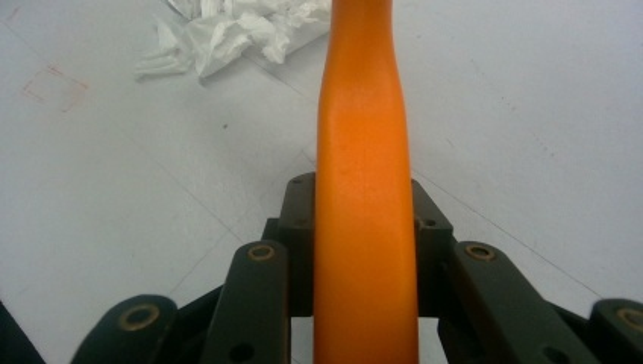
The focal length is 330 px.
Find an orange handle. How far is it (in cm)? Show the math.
Position in the image: (364, 246)
Endpoints: (317, 182), (410, 182)
Apparent size = 410 - 317 = 93 px
Actual size ≈ 2.2 cm
Depth = focal length × actual size / apparent size = 330 × 2.2 / 93 = 7.8 cm
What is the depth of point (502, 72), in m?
0.206
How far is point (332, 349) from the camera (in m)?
0.070
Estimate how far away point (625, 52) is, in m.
0.203
